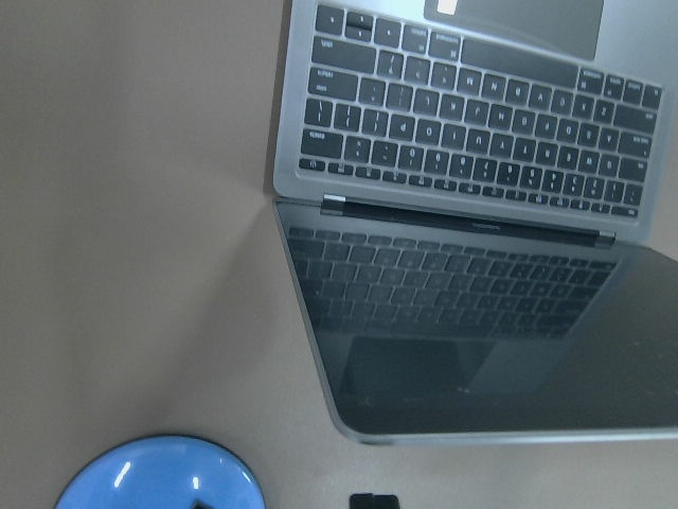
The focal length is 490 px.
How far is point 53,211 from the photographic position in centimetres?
29.2

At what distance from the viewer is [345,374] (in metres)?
0.155

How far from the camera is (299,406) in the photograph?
35.3cm

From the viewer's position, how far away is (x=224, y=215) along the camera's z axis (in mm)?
317

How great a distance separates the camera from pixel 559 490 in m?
0.427

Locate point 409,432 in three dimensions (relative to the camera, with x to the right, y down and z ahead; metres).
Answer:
(0.020, 0.049, 0.137)

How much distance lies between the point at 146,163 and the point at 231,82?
0.072 m

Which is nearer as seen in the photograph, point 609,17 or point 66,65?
point 66,65

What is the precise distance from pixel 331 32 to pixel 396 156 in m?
0.089

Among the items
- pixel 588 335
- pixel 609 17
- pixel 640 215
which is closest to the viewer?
pixel 588 335

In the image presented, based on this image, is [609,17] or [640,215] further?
[640,215]

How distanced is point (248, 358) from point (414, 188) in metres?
0.164

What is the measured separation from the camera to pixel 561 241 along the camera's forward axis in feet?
1.132

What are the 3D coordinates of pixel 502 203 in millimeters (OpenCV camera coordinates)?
(119, -39, 359)

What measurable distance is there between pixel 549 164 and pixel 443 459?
242 mm

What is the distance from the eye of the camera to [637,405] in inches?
6.42

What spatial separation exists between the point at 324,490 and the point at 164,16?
340 mm

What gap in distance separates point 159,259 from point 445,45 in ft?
0.769

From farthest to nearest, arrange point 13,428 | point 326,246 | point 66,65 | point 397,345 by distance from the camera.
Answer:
1. point 13,428
2. point 66,65
3. point 326,246
4. point 397,345

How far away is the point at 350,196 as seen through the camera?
0.329 meters

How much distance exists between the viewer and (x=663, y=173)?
39.2 centimetres

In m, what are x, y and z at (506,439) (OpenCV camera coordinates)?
(0.049, 0.054, 0.144)

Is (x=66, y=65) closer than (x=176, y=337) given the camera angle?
Yes
